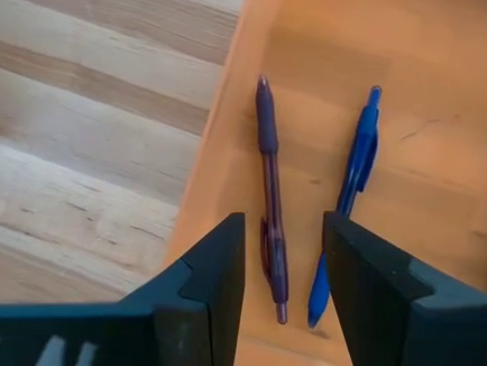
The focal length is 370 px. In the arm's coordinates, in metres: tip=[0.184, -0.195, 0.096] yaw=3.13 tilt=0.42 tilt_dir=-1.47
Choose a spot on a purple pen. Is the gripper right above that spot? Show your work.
Purple pen: at (269, 186)
Going straight down, the gripper lands at: (280, 207)
Offset right in the picture ~ -0.006 m
Offset up in the picture ~ 0.011 m
Picture right, in the arm's axes = (cos(yaw), sin(yaw)) = (cos(3.13), sin(3.13)) = (-1.000, 0.012)
Picture up, in the arm's axes = (-sin(yaw), cos(yaw)) = (-0.012, -1.000)
Move = offset right * picture right + offset up * picture up = -0.006 * (-1.000, 0.012) + 0.011 * (-0.012, -1.000) = (0.006, -0.011) m
Goal = tip + move = (0.184, -0.195) + (0.006, -0.011) = (0.190, -0.206) m
Length of the move = sqrt(0.006**2 + (-0.011)**2) = 0.013 m
Lined up (within 0.02 m)? 0.013 < 0.02, so yes
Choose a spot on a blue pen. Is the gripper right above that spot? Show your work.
Blue pen: at (350, 204)
Going straight down, the gripper lands at: (280, 207)
Offset right in the picture ~ 0.041 m
Offset up in the picture ~ 0.001 m
Picture right, in the arm's axes = (cos(yaw), sin(yaw)) = (cos(3.13), sin(3.13)) = (-1.000, 0.012)
Picture up, in the arm's axes = (-sin(yaw), cos(yaw)) = (-0.012, -1.000)
Move = offset right * picture right + offset up * picture up = 0.041 * (-1.000, 0.012) + 0.001 * (-0.012, -1.000) = (-0.041, -0.001) m
Goal = tip + move = (0.184, -0.195) + (-0.041, -0.001) = (0.143, -0.196) m
Length of the move = sqrt((-0.041)**2 + (-0.001)**2) = 0.041 m
Lined up (within 0.02 m)? 0.041 >= 0.02, so no
